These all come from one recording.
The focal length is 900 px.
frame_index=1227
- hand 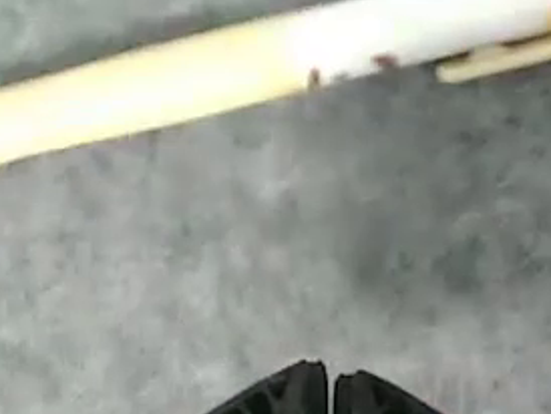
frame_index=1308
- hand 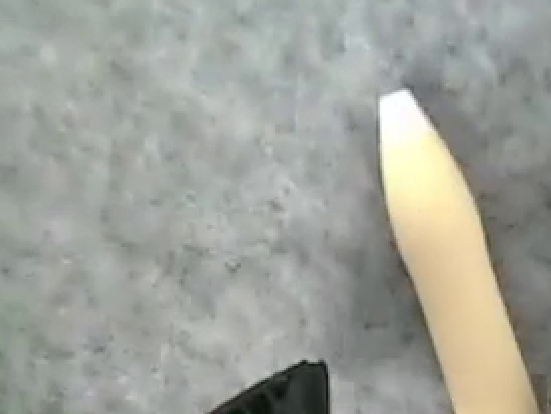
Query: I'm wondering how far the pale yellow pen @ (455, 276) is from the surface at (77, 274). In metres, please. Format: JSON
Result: {"value_m": 0.053}
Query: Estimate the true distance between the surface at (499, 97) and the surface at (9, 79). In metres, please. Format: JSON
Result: {"value_m": 0.064}
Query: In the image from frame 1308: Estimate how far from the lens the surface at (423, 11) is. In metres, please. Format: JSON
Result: {"value_m": 0.117}
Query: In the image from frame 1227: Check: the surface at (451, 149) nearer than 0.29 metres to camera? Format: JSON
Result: {"value": true}
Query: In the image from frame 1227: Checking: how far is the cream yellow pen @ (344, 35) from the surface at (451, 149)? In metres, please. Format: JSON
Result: {"value_m": 0.024}
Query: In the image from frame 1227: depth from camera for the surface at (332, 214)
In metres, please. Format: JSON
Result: {"value_m": 0.138}
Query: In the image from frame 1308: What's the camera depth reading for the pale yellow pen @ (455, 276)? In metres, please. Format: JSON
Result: {"value_m": 0.122}
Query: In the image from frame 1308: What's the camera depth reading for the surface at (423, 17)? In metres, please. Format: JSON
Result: {"value_m": 0.117}
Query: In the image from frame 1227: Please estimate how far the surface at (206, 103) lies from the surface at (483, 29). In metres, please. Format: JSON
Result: {"value_m": 0.040}
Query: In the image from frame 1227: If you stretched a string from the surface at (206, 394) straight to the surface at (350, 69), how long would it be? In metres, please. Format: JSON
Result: {"value_m": 0.057}
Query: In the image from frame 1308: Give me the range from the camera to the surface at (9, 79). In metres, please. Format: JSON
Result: {"value_m": 0.126}
